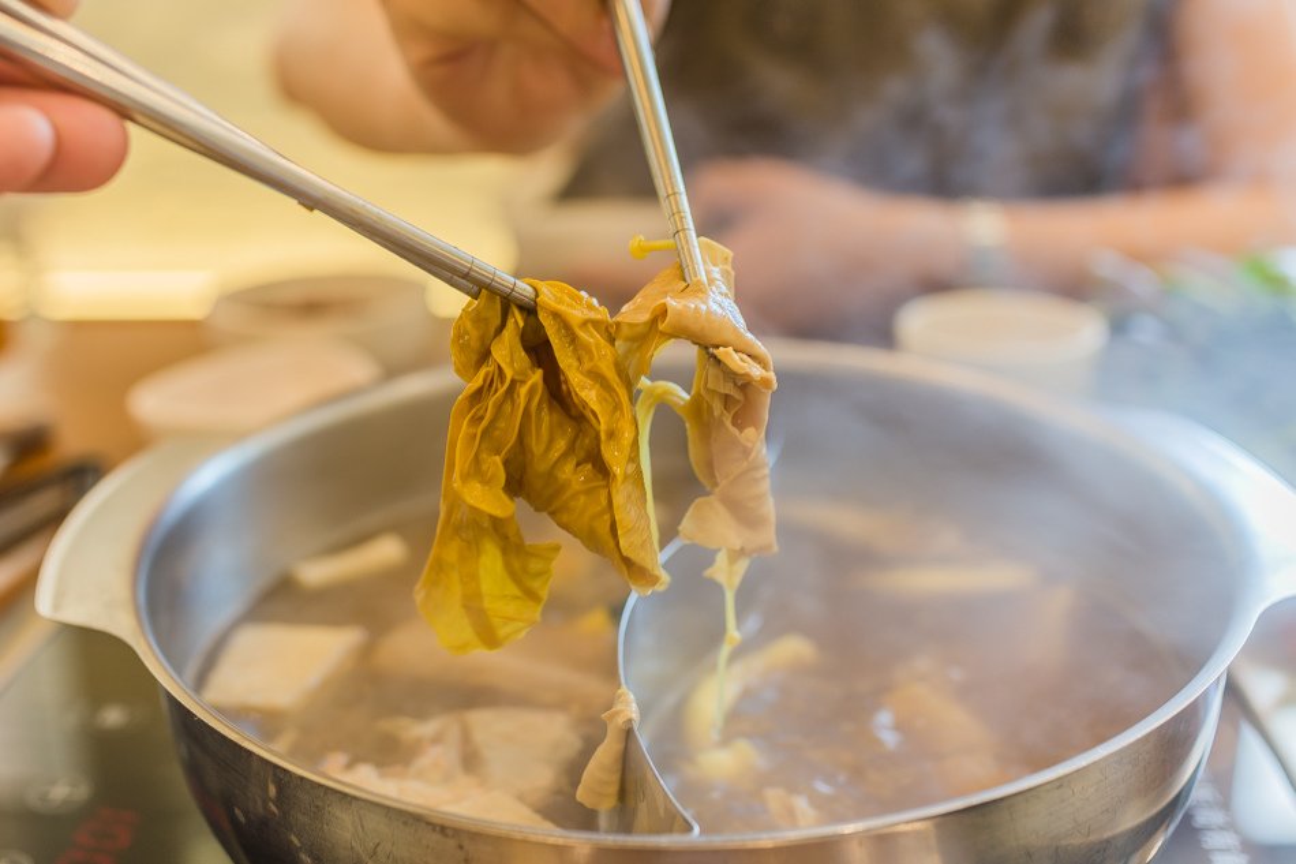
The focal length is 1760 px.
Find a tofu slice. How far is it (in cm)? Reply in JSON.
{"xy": [277, 665], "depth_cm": 56.6}
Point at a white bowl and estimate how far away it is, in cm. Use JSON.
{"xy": [248, 386], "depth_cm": 74.2}
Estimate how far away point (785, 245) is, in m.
0.953
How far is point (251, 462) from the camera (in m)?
0.597
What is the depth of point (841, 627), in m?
0.593
